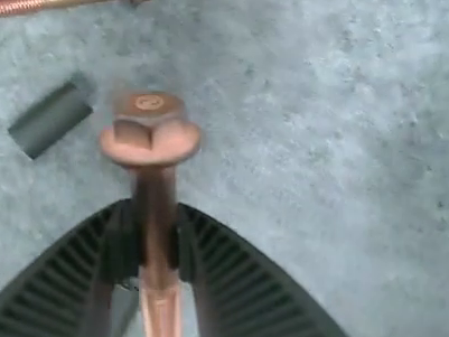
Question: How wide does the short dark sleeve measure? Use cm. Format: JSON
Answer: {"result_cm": 1.8}

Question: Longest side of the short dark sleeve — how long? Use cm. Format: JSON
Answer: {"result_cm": 3.5}

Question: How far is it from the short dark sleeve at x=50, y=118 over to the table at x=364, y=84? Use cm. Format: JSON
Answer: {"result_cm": 16.2}

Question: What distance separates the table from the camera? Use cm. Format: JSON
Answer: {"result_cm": 26.8}

